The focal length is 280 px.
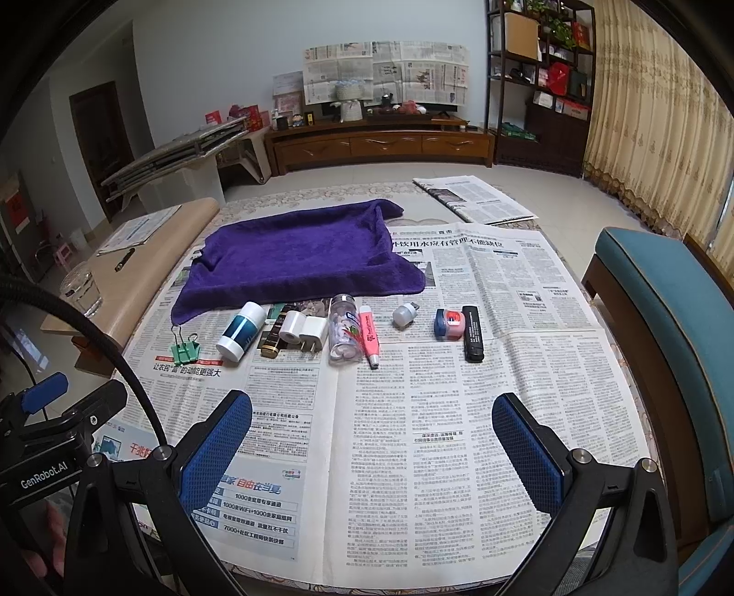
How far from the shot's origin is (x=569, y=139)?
1737 mm

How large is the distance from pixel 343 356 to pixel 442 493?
0.593 ft

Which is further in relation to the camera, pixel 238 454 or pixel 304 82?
pixel 304 82

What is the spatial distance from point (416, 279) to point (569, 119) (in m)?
2.659

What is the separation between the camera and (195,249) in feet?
1.731

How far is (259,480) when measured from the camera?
223 millimetres

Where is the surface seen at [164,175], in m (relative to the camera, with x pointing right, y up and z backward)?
(-1.173, 0.774, -1.127)

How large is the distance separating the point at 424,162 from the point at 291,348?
7.073ft

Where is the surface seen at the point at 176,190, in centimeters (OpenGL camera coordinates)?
(-114.0, 71.6, -124.2)

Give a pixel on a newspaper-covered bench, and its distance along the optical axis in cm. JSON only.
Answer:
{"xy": [459, 413], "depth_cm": 26.4}

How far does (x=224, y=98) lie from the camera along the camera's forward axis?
174.6cm

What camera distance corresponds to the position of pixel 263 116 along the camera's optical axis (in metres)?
1.881

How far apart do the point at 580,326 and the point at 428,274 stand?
0.791 ft

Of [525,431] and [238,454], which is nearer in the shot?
[525,431]

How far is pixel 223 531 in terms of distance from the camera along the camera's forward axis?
18.1 cm

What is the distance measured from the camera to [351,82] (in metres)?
1.565

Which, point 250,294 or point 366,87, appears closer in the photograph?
point 250,294

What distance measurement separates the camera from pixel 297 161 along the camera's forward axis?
1.960m
